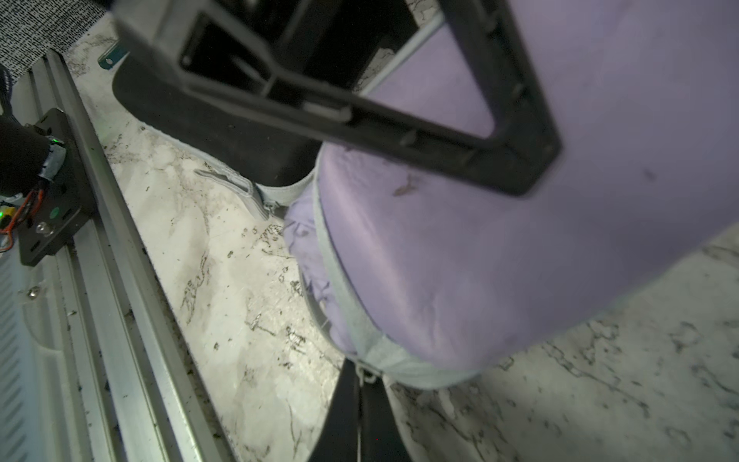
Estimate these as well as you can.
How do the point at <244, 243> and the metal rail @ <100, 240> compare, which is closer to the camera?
the point at <244, 243>
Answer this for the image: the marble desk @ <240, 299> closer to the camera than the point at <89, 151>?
yes
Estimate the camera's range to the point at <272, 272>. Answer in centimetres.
15.7 centimetres
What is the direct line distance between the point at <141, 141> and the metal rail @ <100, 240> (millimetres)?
97 millimetres
